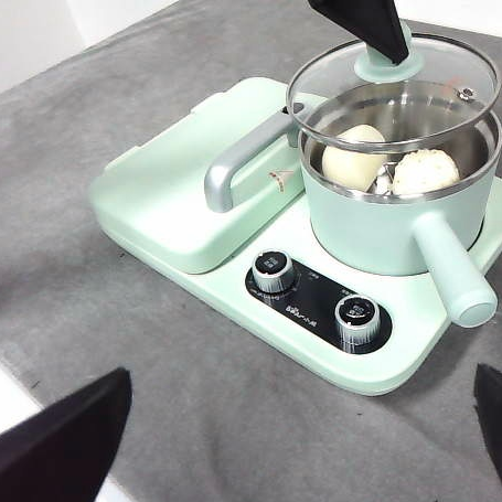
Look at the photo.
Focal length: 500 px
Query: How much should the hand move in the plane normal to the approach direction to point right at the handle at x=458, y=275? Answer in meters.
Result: 0.098 meters to the right, 0.049 meters down.
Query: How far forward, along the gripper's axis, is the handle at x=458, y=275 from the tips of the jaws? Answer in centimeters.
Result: About 18.8 centimeters.
